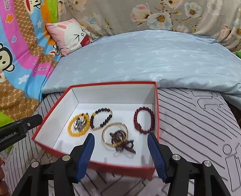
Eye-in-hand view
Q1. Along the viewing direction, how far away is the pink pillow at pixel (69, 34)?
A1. Approximately 74.3 cm.

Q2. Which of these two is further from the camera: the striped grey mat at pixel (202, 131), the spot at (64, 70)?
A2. The spot at (64, 70).

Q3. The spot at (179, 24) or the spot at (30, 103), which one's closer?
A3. The spot at (30, 103).

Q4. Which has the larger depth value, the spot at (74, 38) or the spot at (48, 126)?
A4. The spot at (74, 38).

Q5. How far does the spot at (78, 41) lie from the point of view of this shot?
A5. Approximately 82.4 cm.

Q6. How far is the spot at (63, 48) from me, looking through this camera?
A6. Approximately 75.0 cm.

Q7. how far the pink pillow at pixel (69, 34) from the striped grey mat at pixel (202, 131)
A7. Approximately 99.9 cm.

